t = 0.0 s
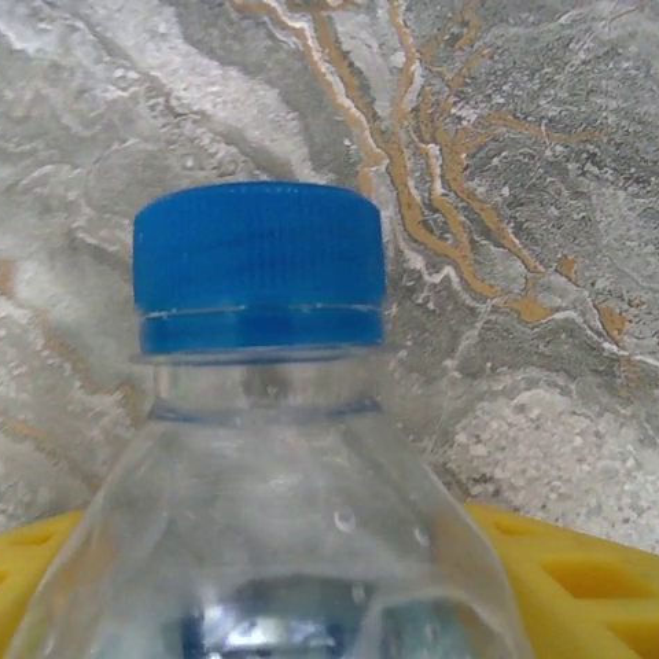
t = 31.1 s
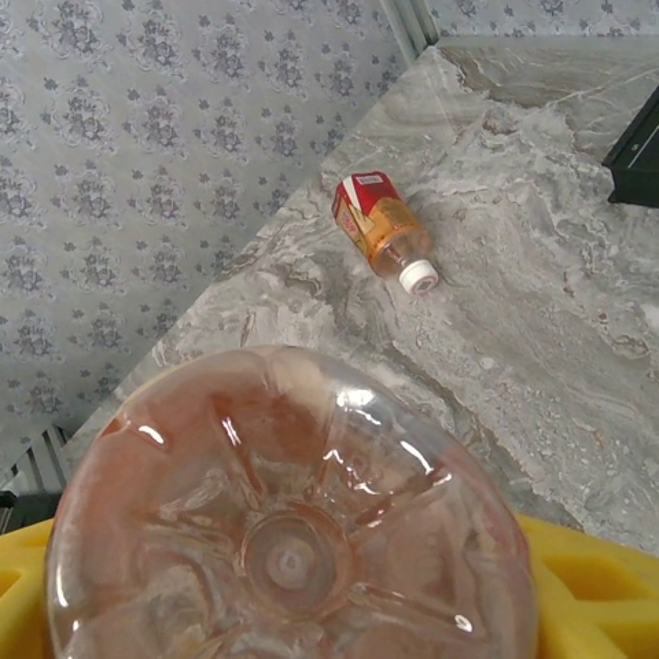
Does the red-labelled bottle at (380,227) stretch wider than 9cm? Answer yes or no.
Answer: No.
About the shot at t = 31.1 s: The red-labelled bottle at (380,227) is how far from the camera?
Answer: Roughly 48cm.
